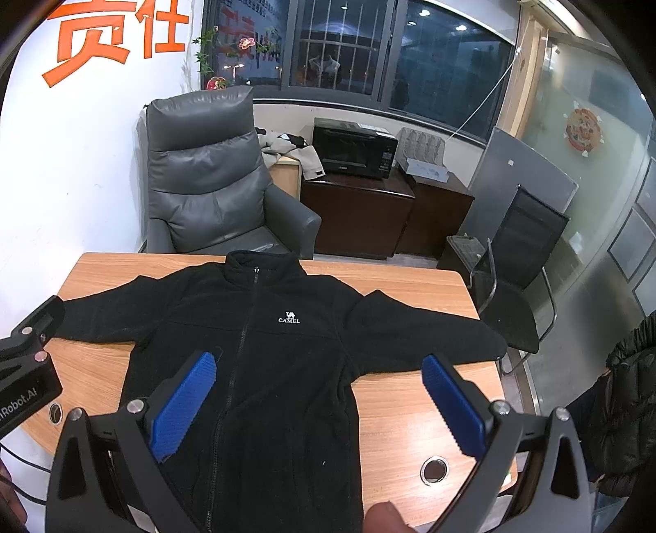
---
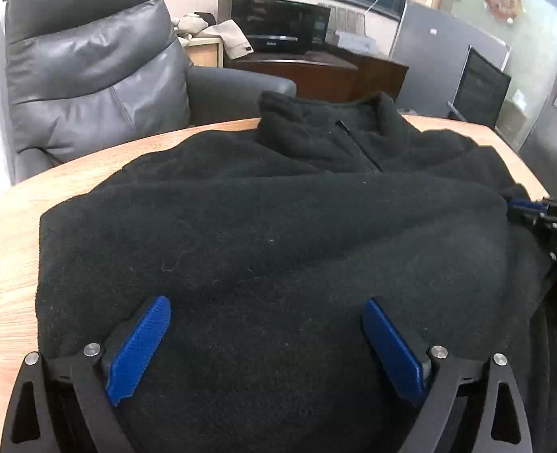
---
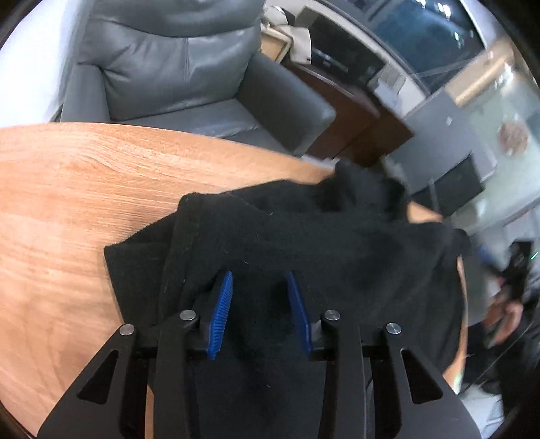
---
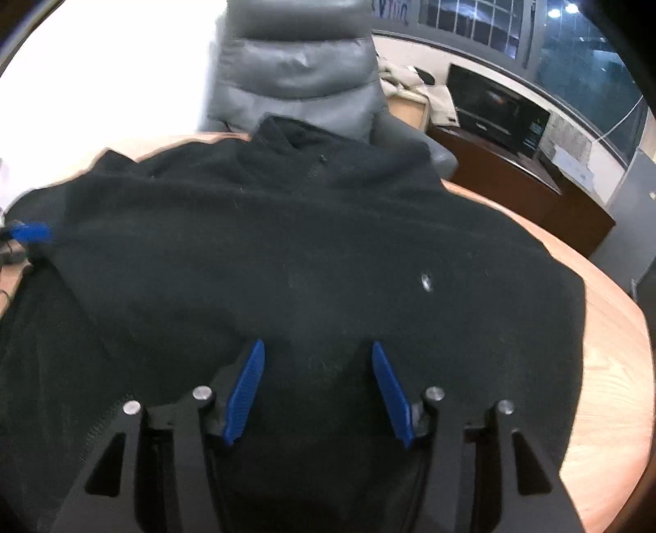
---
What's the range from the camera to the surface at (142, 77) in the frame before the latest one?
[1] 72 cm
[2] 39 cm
[2] 39 cm
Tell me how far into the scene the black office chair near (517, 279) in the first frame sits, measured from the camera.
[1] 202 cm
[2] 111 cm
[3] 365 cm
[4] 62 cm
[2] 111 cm
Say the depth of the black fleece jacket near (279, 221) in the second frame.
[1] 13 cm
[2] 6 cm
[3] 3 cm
[1] 13 cm
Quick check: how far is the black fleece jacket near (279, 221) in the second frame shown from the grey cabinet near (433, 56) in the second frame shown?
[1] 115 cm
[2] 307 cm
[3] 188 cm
[3] 188 cm
